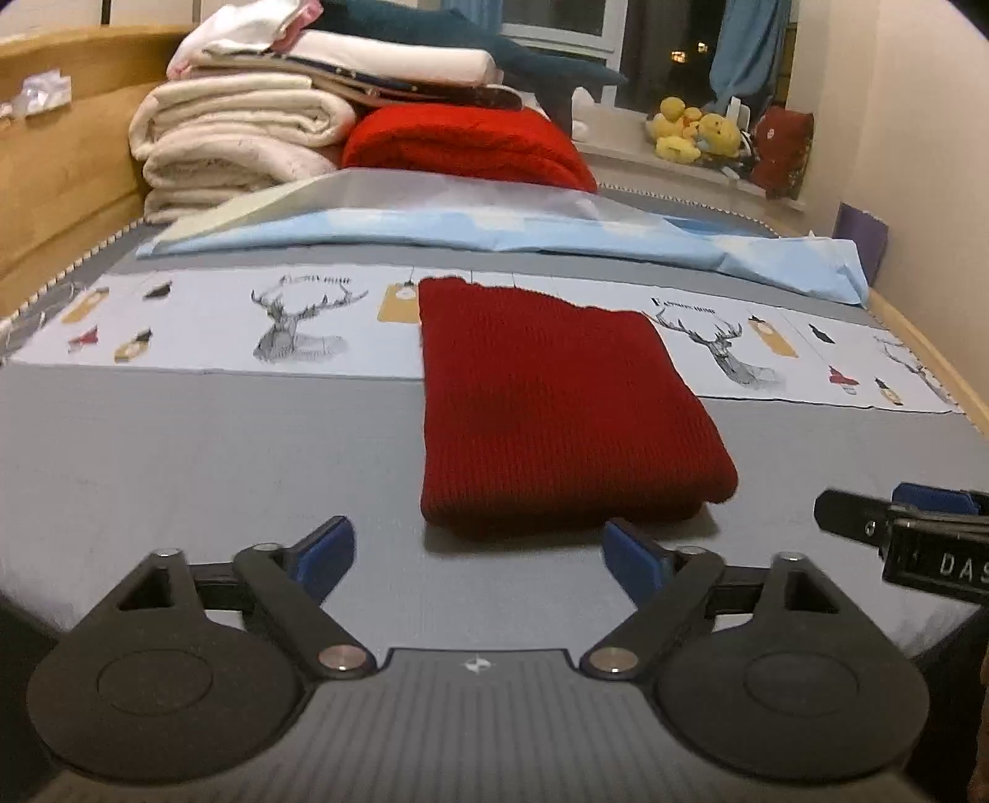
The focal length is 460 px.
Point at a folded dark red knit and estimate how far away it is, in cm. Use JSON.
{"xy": [551, 408], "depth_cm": 38.1}
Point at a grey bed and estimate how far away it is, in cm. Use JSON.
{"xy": [186, 458], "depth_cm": 38.7}
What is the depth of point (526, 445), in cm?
35.6
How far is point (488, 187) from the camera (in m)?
0.931
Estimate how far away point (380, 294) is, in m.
0.666
